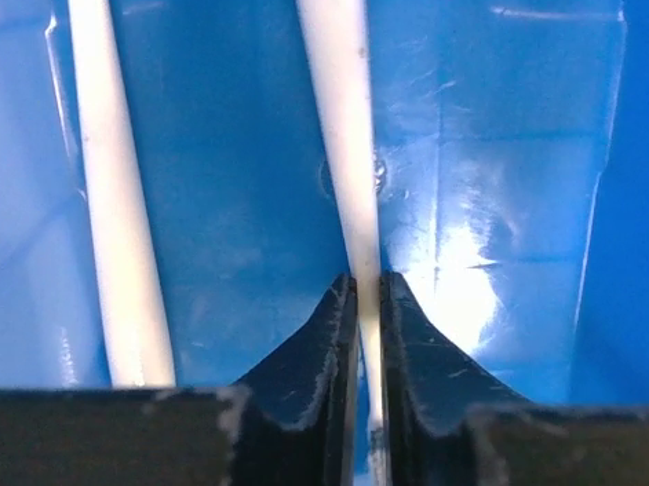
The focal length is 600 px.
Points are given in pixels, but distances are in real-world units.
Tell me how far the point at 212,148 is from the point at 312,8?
4.0 centimetres

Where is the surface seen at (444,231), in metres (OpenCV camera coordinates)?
(0.031, -0.003, 0.151)

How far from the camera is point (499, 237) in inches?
6.00

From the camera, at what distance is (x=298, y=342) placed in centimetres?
10.1

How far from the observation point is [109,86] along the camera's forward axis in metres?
0.127

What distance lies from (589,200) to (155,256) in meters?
0.111

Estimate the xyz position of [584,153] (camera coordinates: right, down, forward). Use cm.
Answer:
(6.5, -2.2, 14.3)

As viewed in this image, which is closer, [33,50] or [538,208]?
[33,50]

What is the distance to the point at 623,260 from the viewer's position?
0.142 metres

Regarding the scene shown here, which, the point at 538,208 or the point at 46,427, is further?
the point at 538,208

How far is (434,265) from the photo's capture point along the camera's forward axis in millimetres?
154

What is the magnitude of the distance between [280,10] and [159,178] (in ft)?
0.157

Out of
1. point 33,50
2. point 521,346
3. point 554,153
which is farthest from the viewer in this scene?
point 521,346

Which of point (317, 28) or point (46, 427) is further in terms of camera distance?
point (317, 28)

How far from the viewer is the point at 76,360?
5.60 inches

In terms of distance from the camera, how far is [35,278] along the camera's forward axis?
0.122 m

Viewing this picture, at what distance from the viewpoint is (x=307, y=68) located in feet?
0.435

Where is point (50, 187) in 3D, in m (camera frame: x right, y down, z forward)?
(-0.057, -0.012, 0.128)

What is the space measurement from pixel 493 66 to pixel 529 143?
2.2 centimetres

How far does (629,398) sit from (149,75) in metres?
0.138

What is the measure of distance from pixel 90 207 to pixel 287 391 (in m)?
0.080

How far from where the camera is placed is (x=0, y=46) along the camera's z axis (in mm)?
109

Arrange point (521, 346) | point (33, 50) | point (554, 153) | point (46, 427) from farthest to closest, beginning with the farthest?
1. point (521, 346)
2. point (554, 153)
3. point (33, 50)
4. point (46, 427)
